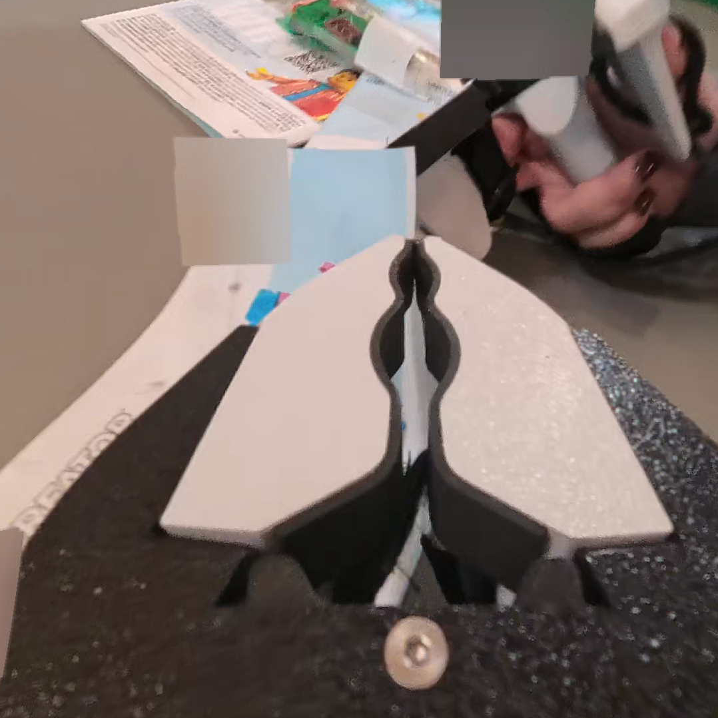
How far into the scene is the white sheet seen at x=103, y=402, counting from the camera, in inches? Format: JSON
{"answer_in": 7.9}
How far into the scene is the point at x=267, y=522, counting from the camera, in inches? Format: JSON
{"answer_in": 2.7}
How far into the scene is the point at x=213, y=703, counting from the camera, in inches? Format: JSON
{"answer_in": 2.1}
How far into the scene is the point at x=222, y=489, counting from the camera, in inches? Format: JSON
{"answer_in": 2.9}
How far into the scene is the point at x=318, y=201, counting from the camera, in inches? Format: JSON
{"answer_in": 5.6}
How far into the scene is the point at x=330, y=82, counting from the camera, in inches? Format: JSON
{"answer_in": 12.9}
